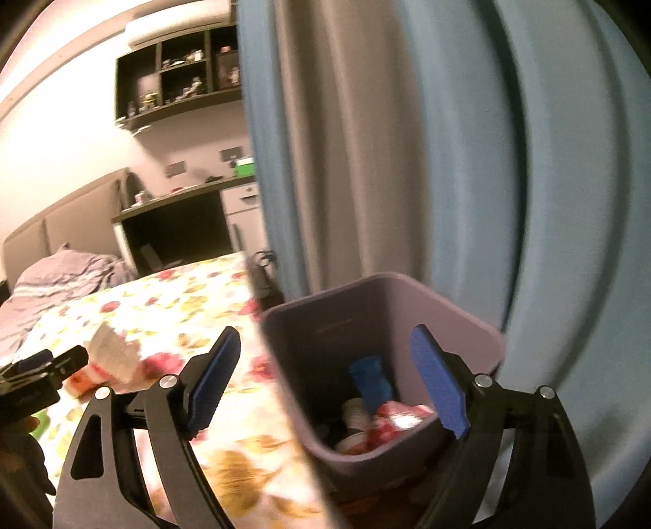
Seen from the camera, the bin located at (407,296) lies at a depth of 37 cm.
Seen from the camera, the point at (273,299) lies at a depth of 130 cm.
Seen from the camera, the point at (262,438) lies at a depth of 20 cm.
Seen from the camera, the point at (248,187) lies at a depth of 132 cm.
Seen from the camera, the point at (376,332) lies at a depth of 42 cm.
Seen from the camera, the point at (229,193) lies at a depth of 130 cm.
